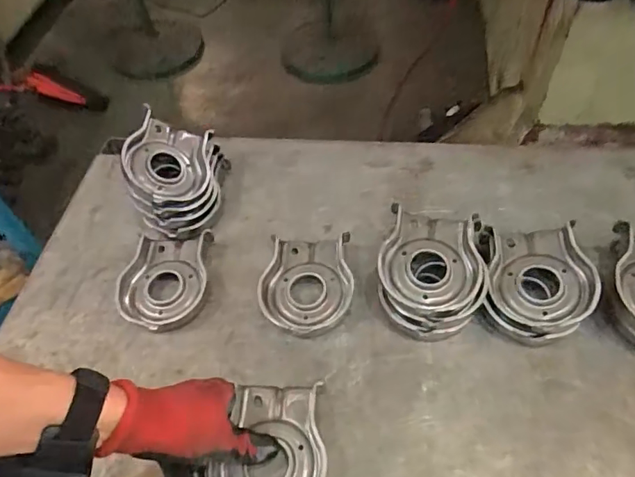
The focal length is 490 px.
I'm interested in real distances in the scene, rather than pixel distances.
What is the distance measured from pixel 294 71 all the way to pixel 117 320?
1.73 m

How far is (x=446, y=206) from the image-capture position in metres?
0.62

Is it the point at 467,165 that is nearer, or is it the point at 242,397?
the point at 242,397

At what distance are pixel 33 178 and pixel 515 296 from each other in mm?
1709

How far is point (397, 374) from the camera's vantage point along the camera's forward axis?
0.49 metres

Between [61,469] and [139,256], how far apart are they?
28.1cm

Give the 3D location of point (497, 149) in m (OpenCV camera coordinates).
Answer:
(0.256, -0.126, 0.698)

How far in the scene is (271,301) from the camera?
0.56m

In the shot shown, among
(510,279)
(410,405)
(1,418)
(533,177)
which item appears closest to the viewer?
(1,418)

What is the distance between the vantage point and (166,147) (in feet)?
2.02

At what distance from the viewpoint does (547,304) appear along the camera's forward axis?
500 mm

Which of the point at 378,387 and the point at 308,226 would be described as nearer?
the point at 378,387

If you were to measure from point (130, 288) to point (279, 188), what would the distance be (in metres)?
0.24

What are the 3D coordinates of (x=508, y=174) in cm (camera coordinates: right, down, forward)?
(25.9, -8.6, 66.4)

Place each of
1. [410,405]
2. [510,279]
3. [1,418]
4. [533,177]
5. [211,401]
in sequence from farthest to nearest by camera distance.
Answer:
1. [533,177]
2. [510,279]
3. [410,405]
4. [211,401]
5. [1,418]

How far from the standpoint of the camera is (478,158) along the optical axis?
0.68 metres

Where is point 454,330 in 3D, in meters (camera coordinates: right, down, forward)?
(0.141, 0.095, 0.505)

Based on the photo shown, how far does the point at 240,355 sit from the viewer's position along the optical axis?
525 mm

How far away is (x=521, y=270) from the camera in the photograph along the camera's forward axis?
0.53 metres

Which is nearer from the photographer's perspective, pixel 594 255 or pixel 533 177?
pixel 594 255

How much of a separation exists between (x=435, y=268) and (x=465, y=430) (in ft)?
0.55

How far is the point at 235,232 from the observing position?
632 mm

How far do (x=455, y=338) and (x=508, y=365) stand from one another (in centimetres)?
5.7
